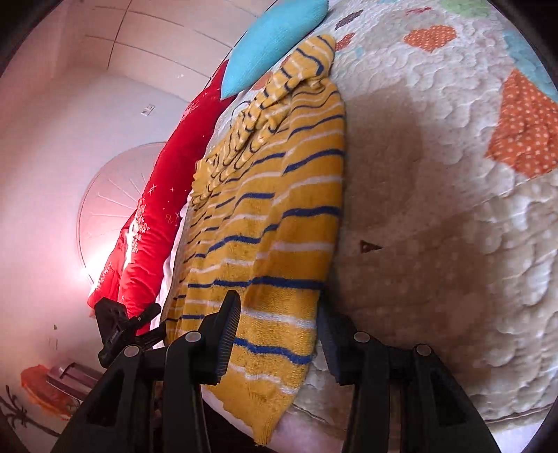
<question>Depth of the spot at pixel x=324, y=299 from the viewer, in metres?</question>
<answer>It's 0.110 metres away.</answer>
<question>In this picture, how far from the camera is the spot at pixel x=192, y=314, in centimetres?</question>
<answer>It's roughly 23.2 centimetres from the lens.</answer>
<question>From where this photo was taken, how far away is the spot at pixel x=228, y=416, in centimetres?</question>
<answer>15.5 centimetres or so.</answer>
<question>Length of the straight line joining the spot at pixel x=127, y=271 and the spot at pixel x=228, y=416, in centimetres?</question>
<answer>That's roughly 62.8 centimetres.</answer>
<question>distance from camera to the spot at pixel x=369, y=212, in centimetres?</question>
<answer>Around 11.0 centimetres.</answer>
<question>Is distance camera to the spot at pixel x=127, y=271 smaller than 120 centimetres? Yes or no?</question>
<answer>Yes.</answer>
